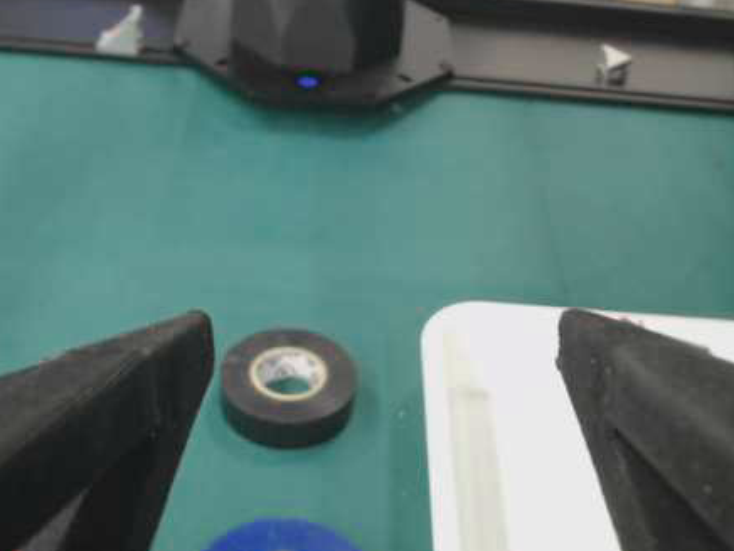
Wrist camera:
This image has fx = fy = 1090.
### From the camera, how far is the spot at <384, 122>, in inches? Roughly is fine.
30 in

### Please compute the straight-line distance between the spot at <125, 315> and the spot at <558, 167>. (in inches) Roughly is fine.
13 in

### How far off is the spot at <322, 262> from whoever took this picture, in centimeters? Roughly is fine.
62 cm

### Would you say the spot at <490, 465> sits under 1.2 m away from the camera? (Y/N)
Y

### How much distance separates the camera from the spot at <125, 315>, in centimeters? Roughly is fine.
57 cm

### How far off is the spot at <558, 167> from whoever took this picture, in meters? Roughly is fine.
0.73 m

